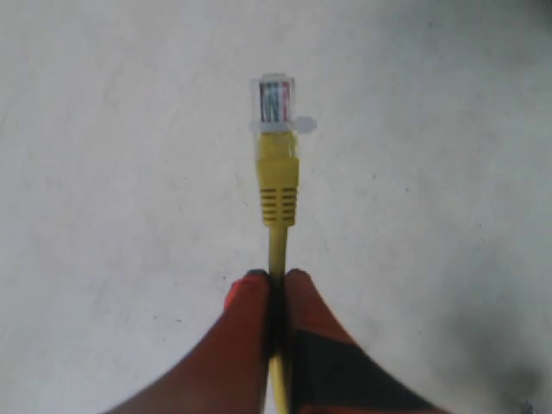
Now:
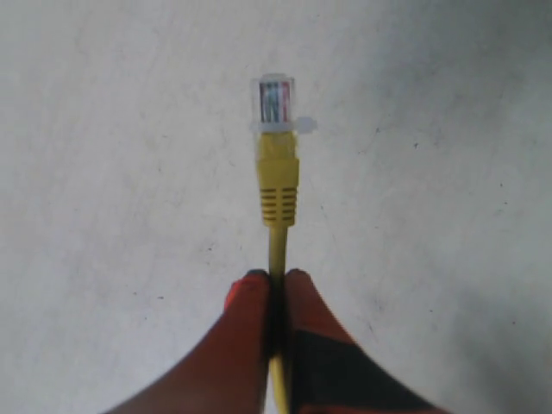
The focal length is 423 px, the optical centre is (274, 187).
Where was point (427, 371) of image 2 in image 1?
[413, 385]
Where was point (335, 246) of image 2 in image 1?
[335, 276]
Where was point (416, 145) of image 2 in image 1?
[405, 190]
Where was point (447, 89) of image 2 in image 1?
[431, 144]
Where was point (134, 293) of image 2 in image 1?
[154, 317]
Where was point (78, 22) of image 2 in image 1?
[107, 74]
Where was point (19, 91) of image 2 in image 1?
[49, 134]
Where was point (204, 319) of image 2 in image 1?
hidden
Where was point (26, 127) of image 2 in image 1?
[55, 166]
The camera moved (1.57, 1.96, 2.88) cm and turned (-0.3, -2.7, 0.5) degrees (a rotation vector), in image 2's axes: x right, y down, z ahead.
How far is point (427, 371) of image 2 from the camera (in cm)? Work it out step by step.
In image 1: (413, 385)
Lens distortion: small
With the camera's turn undone = (413, 385) rotated by (0.3, 2.7, -0.5) degrees = (437, 384)
Parallax in y = 384 - 371 = 13 px
Pixels from centre = 384 - 187 = 197 px
Depth = (focal length * move down - pixels from centre * move ahead) / parallax = (423 * 1.96 - 197 * 2.88) / 13 = (829.08 - 567.36) / 13 = 261.72 / 13 = 20.1 cm
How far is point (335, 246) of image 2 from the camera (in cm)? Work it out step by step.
In image 1: (335, 276)
Lens distortion: small
With the camera's turn undone = (335, 276) rotated by (0.3, 2.7, -0.5) degrees = (356, 274)
Parallax in y = 274 - 246 = 28 px
Pixels from centre = 274 - 187 = 87 px
Depth = (focal length * move down - pixels from centre * move ahead) / parallax = (423 * 1.96 - 87 * 2.88) / 28 = (829.08 - 250.56) / 28 = 578.52 / 28 = 20.7 cm
